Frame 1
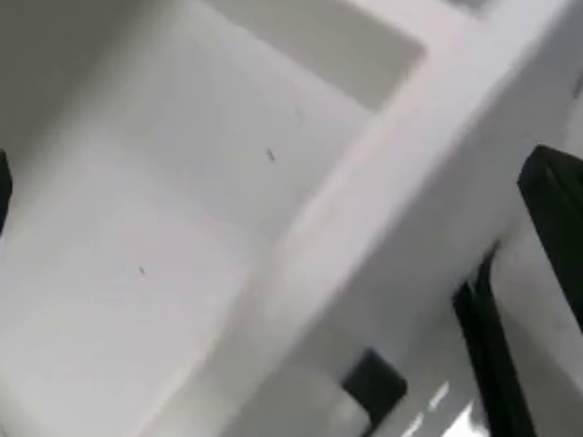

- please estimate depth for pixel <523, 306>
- 494 mm
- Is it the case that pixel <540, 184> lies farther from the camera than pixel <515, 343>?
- No
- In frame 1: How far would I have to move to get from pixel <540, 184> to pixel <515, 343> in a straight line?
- 385 mm
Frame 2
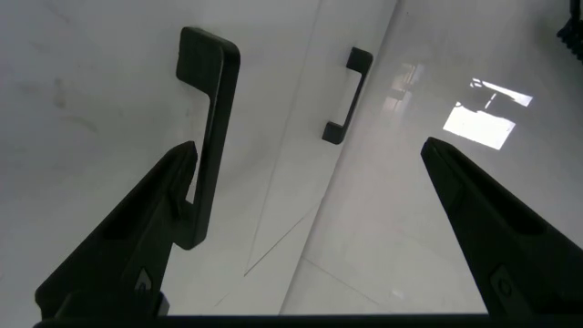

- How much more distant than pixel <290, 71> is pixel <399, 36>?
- 230 mm
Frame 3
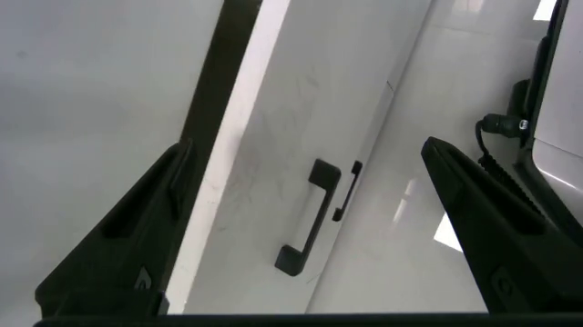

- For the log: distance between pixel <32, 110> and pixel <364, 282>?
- 651 mm
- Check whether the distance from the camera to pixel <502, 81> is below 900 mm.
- Yes
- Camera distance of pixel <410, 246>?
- 619 mm
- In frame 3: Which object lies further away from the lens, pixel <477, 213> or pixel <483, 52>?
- Pixel <483, 52>
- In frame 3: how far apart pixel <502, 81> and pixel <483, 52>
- 71 mm
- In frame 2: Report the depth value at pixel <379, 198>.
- 550 mm
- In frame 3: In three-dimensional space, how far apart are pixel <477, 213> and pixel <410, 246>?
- 574 mm
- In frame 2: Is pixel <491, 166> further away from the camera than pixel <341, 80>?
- Yes
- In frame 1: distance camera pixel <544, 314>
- 488 mm
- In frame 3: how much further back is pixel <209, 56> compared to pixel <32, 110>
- 59 mm
